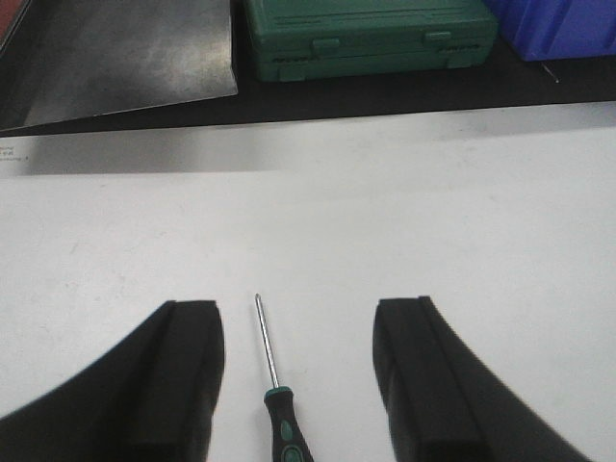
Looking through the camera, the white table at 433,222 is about fifty-six centimetres away.
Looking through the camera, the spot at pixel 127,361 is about eight centimetres away.
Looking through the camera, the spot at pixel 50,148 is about sixty-three centimetres away.
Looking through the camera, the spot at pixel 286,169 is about sixty-one centimetres away.
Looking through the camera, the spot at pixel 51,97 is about sixty-one centimetres away.
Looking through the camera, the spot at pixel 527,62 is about seventy-two centimetres away.
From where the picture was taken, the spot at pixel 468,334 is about forty-six centimetres away.
